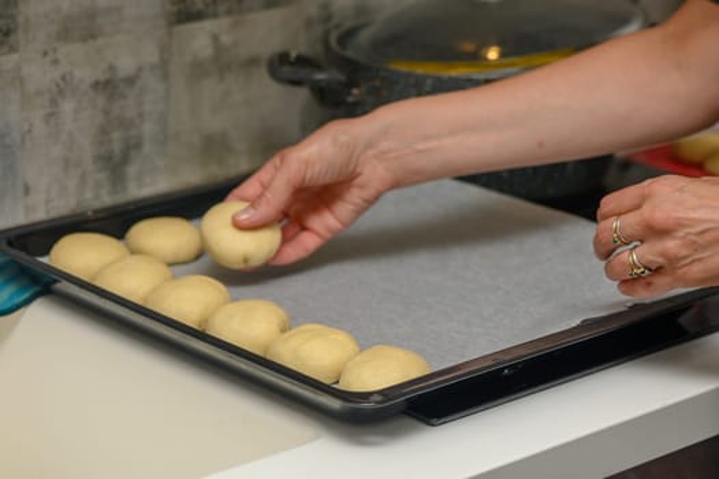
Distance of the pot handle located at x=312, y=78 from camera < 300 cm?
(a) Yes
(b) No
(a) Yes
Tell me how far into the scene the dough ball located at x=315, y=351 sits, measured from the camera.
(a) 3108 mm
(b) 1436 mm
(b) 1436 mm
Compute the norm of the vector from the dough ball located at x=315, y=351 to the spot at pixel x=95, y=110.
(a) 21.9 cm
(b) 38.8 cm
(b) 38.8 cm
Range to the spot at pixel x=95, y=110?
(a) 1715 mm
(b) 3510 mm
(a) 1715 mm
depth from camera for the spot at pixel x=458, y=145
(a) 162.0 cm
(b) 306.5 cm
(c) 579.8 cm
(a) 162.0 cm
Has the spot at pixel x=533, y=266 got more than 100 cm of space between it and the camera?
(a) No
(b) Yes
(b) Yes
